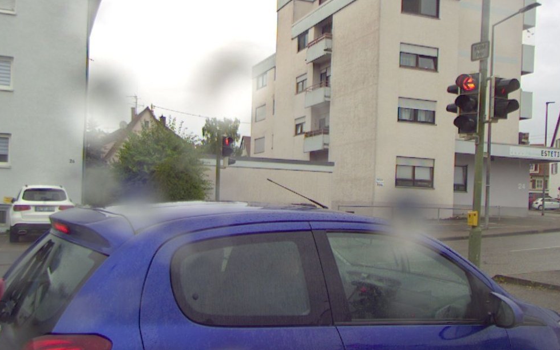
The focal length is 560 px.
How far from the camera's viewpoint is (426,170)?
103ft

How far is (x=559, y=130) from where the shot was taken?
76.1 meters

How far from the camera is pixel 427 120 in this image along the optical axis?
103 ft

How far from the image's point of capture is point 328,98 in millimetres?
34307

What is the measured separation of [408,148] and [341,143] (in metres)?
3.87

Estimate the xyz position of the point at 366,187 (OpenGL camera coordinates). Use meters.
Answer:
(4.49, -0.65, -30.06)

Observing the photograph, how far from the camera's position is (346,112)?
32.4 meters

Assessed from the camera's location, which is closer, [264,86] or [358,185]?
[358,185]

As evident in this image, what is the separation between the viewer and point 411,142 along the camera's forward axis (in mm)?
30768

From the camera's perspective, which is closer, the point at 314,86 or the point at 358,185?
the point at 358,185

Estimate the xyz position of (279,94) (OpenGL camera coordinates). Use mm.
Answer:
(-127, 5574, -41305)

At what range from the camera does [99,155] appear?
6259cm

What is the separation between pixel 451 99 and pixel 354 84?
2409cm

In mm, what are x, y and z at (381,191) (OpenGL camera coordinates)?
(5241, -860, -29984)

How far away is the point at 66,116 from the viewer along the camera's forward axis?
20.1 m

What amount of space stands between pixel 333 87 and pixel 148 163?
18945mm

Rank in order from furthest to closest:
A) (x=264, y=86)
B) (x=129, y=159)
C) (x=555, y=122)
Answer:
1. (x=555, y=122)
2. (x=264, y=86)
3. (x=129, y=159)

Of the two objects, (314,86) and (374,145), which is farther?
(314,86)

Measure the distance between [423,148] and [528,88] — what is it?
1018 cm

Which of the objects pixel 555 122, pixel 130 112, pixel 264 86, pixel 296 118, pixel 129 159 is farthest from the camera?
pixel 555 122

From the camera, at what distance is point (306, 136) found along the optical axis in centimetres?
3580

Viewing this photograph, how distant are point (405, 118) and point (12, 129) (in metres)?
19.7

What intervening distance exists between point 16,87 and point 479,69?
16.6 metres
